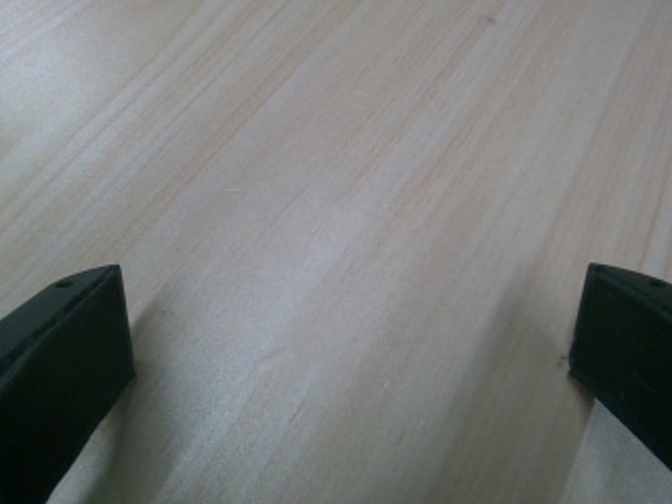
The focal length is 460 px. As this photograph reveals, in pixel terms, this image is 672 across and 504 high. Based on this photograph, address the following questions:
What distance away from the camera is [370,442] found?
3.52 inches

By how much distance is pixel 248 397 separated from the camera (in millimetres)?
91

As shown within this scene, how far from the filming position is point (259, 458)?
0.086m

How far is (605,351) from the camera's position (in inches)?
3.22

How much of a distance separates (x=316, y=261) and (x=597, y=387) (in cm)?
6.0

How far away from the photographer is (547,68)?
141mm

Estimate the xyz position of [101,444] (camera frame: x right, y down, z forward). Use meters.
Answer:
(-0.046, 0.038, 0.085)

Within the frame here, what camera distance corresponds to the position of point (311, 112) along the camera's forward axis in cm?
12.7

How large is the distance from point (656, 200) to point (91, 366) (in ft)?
0.442

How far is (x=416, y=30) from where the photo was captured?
14.6 centimetres

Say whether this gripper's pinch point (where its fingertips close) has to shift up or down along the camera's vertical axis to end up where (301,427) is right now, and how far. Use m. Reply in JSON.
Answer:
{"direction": "down", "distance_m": 0.028}

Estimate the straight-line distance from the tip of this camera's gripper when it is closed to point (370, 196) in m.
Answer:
0.022

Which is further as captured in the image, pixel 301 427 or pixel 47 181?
pixel 47 181

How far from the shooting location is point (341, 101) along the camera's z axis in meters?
0.130

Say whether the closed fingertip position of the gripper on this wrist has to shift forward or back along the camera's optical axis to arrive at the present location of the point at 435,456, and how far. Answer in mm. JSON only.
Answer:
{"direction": "back", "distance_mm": 24}

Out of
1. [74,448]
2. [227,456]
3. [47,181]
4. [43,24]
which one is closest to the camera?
[74,448]

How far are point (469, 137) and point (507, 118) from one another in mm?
14

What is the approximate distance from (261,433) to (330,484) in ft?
0.053

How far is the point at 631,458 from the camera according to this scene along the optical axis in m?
0.092

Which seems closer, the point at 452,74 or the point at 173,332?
the point at 173,332

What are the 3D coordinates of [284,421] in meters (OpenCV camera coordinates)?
(-0.010, 0.034, 0.090)

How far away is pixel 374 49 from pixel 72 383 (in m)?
0.123

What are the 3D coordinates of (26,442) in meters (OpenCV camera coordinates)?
(-0.040, 0.024, 0.055)

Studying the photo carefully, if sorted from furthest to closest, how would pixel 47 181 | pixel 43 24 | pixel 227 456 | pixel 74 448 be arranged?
pixel 43 24, pixel 47 181, pixel 227 456, pixel 74 448

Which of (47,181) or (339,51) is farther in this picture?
(339,51)

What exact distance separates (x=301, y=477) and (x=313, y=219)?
0.057 m

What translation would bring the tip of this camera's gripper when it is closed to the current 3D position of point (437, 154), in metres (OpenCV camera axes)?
(0.025, -0.032, 0.010)
